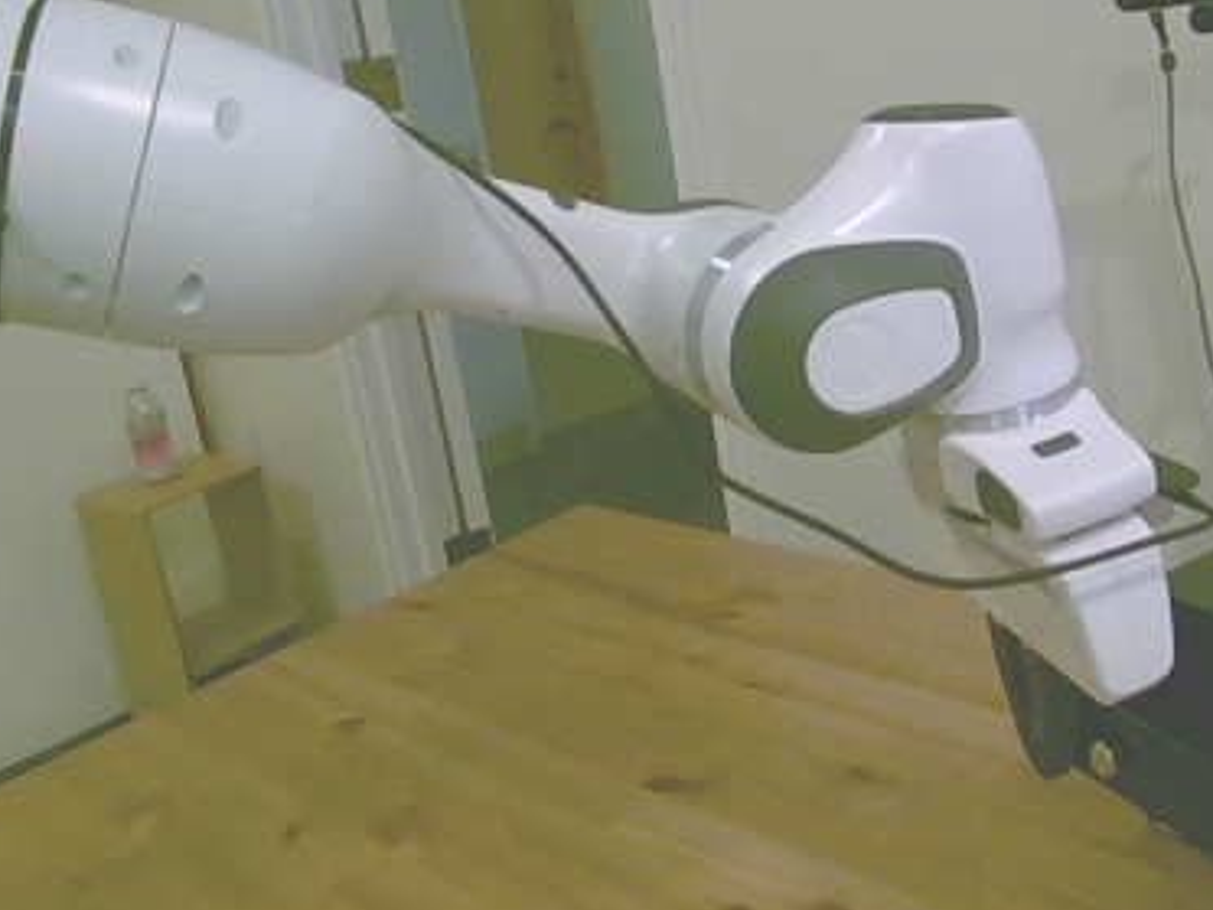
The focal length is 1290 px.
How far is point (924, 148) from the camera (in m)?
0.53
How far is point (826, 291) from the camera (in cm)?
50.0
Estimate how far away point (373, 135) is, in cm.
43.8
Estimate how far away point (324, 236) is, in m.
0.42
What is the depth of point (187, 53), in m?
0.40
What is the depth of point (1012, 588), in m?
0.60
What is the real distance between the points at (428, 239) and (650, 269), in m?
0.11
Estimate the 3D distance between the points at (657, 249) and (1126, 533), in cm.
24.3
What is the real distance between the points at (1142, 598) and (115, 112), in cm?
42.0
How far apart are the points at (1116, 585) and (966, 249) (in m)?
0.15
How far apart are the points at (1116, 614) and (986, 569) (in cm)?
9.9
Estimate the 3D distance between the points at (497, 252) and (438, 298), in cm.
3.3
